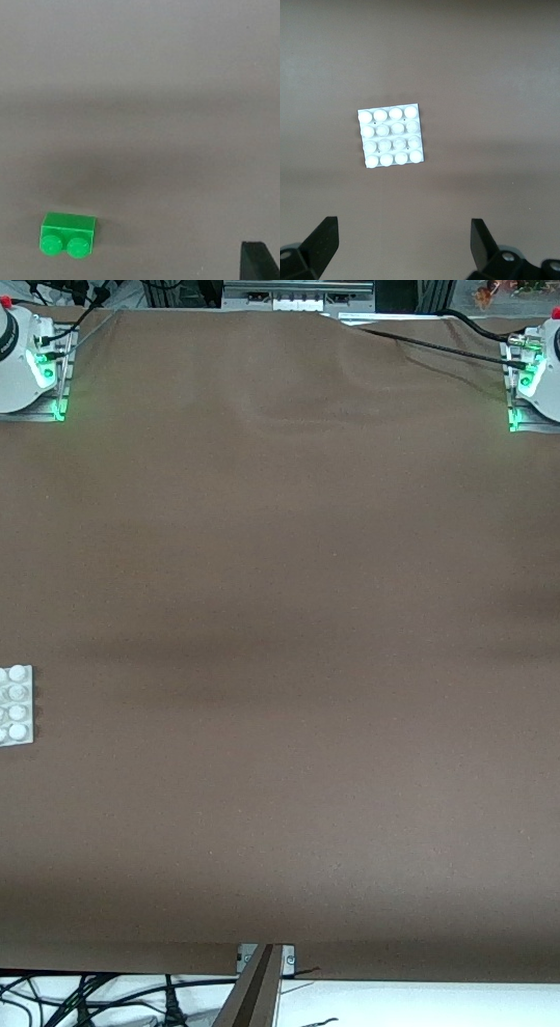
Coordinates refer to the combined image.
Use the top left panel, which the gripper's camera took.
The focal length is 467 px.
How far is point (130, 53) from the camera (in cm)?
55.7
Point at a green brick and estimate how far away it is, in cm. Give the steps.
Position in the image: (69, 233)
Opposite edges: (40, 232), (93, 238)
Size in pixels = √((93 − 40)² + (238 − 232)²) = 53 px
True size ≈ 6.5 cm
Depth = focal length × true size / size in pixels = 467 × 6.5 / 53 = 57.3 cm
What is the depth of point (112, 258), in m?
0.601
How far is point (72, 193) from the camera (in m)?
0.585
